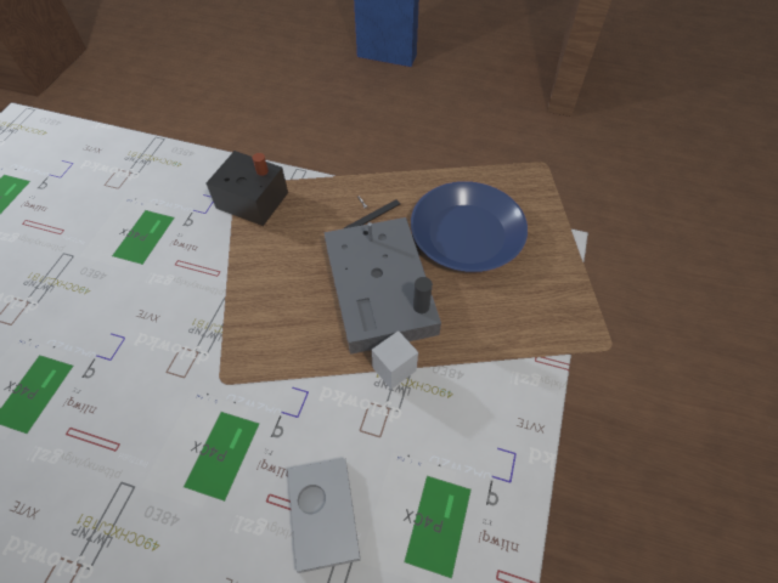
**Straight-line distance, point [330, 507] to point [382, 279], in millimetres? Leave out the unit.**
344

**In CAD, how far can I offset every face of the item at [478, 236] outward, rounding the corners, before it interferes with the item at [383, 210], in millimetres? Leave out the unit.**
42

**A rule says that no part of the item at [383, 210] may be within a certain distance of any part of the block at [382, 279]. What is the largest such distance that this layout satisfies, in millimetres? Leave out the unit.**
20

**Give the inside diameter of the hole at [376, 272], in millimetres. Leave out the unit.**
20

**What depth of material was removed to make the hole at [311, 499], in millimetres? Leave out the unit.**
14

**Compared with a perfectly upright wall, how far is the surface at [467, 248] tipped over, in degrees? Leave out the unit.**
90

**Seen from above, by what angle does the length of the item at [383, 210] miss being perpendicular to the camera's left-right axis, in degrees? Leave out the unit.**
54

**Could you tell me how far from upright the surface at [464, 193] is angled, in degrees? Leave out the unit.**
51

